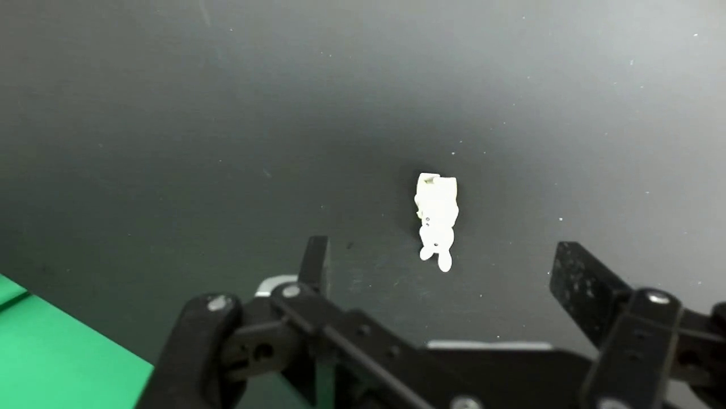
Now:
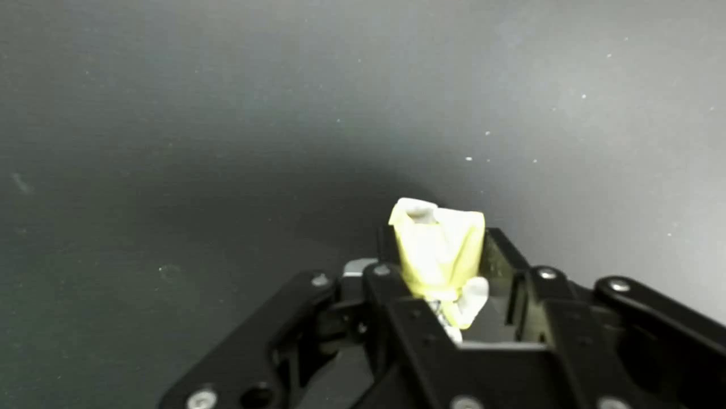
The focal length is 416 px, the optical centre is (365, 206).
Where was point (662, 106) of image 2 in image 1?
[545, 121]
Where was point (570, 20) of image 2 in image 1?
[496, 87]
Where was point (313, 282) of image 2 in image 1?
on the gripper
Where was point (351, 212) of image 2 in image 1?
[404, 176]
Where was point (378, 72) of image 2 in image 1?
[412, 115]
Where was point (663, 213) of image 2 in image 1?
[553, 171]
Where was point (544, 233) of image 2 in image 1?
[495, 182]
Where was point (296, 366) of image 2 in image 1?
on the gripper
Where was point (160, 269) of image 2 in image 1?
[323, 204]
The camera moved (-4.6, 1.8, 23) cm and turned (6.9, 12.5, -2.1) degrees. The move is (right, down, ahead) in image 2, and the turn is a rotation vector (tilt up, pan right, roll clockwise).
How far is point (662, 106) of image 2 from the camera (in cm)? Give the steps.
Match in image 1: (545, 121)
Lens distortion: small
Corrected for the turn = (545, 121) rotated by (-6.9, -12.5, 2.1) degrees = (445, 181)
Shift in x = 445 - 662 = -217 px
Pixels from centre = 445 - 365 = 80 px
Depth = (focal length * move right - pixels from centre * move ahead) / shift = (416 * (-4.6) - 80 * 23) / (-217) = (-1913.6 - 1840) / (-217) = -3753.6 / (-217) = 17.3 cm
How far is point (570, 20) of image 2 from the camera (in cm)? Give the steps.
Match in image 1: (496, 87)
Lens distortion: small
Corrected for the turn = (496, 87) rotated by (-6.9, -12.5, 2.1) degrees = (402, 147)
Shift in x = 402 - 570 = -168 px
Pixels from centre = 402 - 365 = 37 px
Depth = (focal length * move right - pixels from centre * move ahead) / shift = (416 * (-4.6) - 37 * 23) / (-168) = (-1913.6 - 851) / (-168) = -2764.6 / (-168) = 16.5 cm
